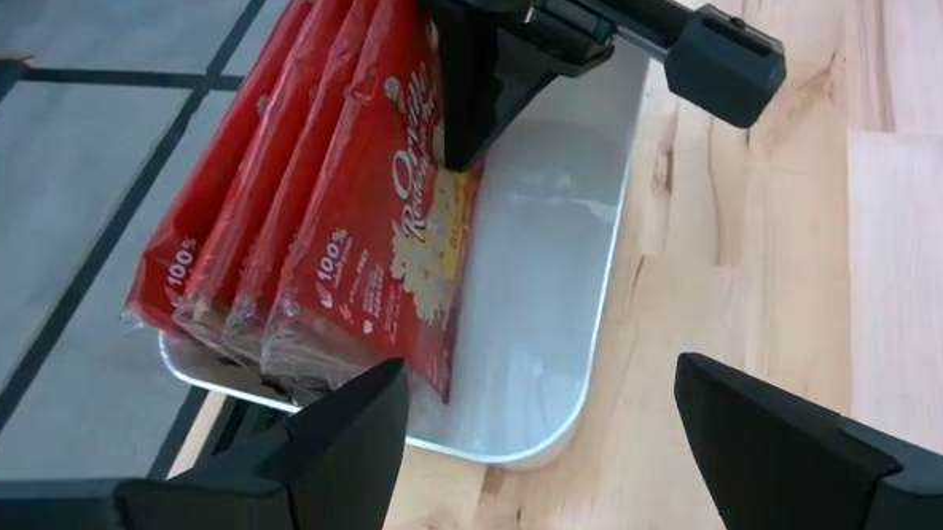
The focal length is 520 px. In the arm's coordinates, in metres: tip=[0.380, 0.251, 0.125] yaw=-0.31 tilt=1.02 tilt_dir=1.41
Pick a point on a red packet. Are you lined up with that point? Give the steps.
Red packet: at (168, 257)
Spot straight below the gripper: (587, 505)
Error right in the picture ≈ -0.096 m
Error up in the picture ≈ 0.038 m
Picture right, in the arm's axes = (cos(yaw), sin(yaw)) = (cos(-0.31), sin(-0.31)) = (0.952, -0.305)
Picture up, in the arm's axes = (-sin(yaw), cos(yaw)) = (0.305, 0.952)
Move = error right × picture right + error up × picture up = -0.096 × (0.952, -0.305) + 0.038 × (0.305, 0.952) = (-0.080, 0.065) m
Goal = tip + move = (0.380, 0.251) + (-0.080, 0.065) = (0.300, 0.316) m
Distance to move = √((-0.080)² + 0.065²) = 0.103 m
Lined up (within 0.02 m)? 0.103 ≥ 0.02, so no
